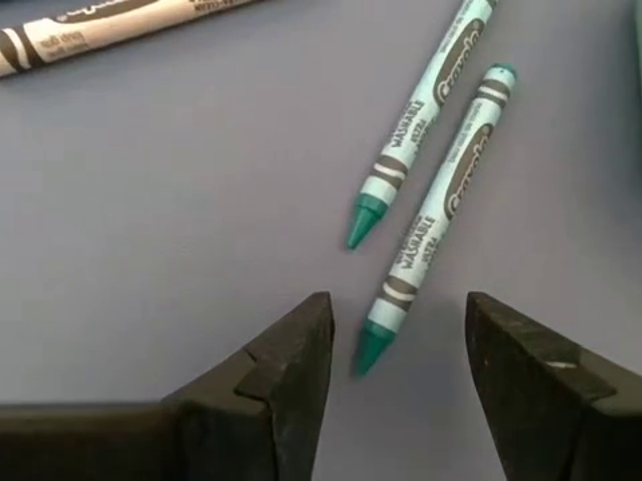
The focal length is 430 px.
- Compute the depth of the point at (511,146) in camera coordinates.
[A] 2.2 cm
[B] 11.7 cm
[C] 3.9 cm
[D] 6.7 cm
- [B]
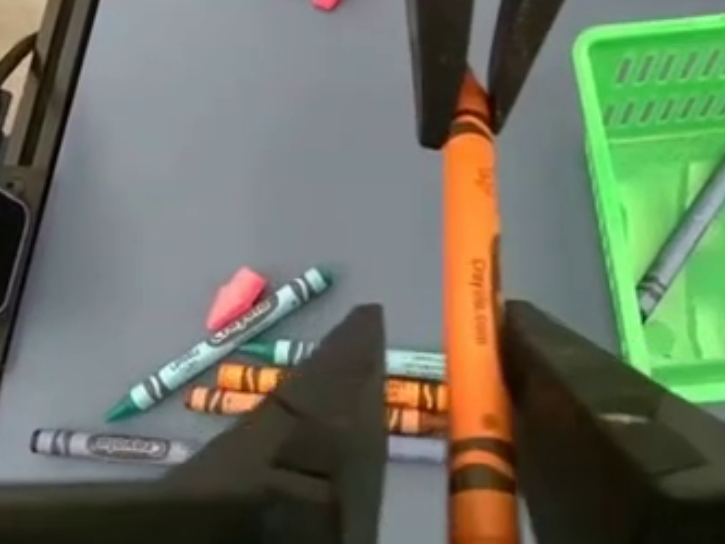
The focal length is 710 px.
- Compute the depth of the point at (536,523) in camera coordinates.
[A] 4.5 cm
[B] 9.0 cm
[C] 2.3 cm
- [B]
